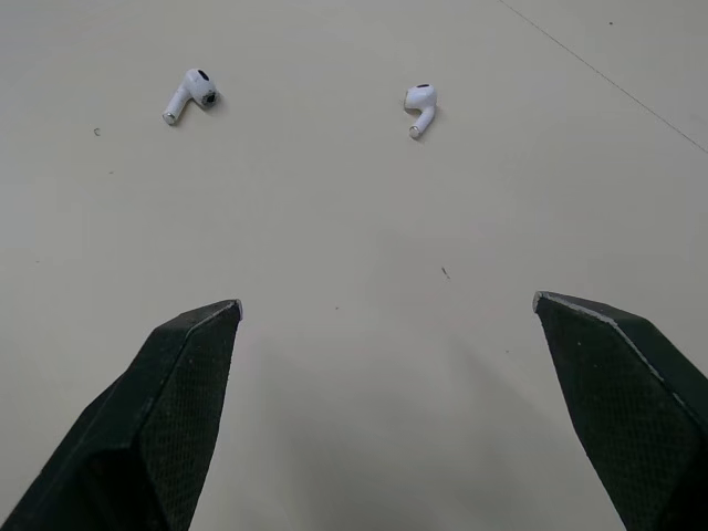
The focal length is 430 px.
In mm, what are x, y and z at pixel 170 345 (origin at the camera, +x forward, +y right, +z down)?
(71, -30, 13)

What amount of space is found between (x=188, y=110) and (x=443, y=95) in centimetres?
12.6

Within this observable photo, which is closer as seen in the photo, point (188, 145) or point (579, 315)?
point (579, 315)

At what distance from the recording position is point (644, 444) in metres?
0.066

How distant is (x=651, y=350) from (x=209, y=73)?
21.4cm

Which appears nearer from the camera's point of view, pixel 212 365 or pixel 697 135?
pixel 212 365

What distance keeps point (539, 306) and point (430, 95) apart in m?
0.135

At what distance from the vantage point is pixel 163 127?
199 mm

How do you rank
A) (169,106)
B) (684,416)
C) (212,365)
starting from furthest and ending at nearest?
(169,106)
(212,365)
(684,416)

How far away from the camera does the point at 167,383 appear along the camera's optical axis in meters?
0.064

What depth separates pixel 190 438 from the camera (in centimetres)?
7.2

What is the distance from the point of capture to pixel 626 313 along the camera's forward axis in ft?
0.257

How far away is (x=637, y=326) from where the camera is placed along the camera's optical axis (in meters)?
0.073

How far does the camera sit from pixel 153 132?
19.7 cm

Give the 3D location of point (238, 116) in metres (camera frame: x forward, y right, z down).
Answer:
(0.202, -0.054, -0.070)

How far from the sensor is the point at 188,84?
19.4cm

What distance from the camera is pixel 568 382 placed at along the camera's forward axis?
8.9 cm

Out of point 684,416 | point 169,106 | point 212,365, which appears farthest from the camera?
point 169,106

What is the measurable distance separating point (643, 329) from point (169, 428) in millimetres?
79

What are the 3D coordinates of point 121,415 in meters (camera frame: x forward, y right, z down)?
(0.059, -0.032, 0.021)

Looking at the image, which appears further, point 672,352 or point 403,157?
point 403,157
